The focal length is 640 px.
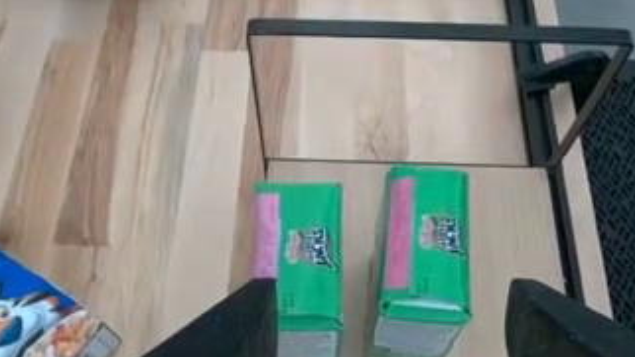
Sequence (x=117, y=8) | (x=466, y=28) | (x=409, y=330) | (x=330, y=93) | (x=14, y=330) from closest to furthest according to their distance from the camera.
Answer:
(x=409, y=330) < (x=466, y=28) < (x=14, y=330) < (x=330, y=93) < (x=117, y=8)

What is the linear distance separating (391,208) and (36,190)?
0.315 metres

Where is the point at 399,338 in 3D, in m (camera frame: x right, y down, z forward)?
(0.040, 0.077, 0.306)

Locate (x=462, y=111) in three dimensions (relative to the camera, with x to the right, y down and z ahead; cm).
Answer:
(12.0, -5.5, 52.7)

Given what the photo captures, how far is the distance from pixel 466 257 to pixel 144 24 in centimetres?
40.1

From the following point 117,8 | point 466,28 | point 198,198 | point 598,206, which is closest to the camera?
point 466,28

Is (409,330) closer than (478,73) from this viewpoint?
Yes

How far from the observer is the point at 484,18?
1.891 ft

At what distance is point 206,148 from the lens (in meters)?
0.510

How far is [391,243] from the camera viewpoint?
289 mm

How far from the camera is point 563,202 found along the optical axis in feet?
1.518

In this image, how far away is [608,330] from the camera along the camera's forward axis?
0.270 feet

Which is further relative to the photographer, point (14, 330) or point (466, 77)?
point (466, 77)

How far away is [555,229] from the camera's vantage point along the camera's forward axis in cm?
45.2

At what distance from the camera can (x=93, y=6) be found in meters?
0.581

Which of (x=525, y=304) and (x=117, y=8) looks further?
(x=117, y=8)

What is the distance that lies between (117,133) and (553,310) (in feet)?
1.550

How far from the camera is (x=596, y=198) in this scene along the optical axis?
780 millimetres

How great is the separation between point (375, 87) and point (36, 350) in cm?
32.2

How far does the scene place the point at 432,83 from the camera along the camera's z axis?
540 mm

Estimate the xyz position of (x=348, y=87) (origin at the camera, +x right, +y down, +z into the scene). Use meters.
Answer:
(0.026, -0.076, 0.539)

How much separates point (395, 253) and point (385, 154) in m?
0.230

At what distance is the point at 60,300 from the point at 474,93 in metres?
0.355
